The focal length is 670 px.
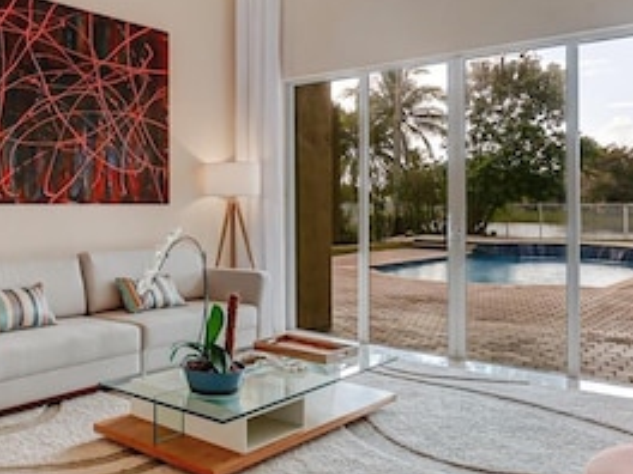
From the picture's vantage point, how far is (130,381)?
128 inches

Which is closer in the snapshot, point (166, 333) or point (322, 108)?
point (166, 333)

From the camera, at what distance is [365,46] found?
584 cm

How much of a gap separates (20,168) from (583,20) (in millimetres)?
3989

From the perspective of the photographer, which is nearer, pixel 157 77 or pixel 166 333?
pixel 166 333

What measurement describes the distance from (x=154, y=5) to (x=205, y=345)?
3646mm

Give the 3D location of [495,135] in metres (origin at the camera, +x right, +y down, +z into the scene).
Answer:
(1.26, -0.77, 5.41)

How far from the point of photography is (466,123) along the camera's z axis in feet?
18.1

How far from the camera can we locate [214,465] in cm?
287

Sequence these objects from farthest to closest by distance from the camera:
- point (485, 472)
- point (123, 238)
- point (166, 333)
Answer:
point (123, 238) → point (166, 333) → point (485, 472)

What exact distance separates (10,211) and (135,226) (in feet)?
3.91

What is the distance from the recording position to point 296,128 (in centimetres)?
641

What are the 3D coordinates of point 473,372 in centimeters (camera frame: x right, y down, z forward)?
(104, 95, 510)

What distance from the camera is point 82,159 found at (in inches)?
195

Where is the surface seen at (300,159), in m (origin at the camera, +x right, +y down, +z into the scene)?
(-0.19, -0.73, 6.40)

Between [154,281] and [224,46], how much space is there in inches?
105

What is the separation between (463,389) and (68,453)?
258cm

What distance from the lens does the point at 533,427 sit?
3884 mm

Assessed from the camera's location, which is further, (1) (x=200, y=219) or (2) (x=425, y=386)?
(1) (x=200, y=219)

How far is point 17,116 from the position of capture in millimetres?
4435

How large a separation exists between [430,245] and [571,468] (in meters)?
2.56

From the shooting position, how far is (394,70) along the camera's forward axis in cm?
584

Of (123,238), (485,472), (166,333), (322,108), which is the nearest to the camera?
(485,472)
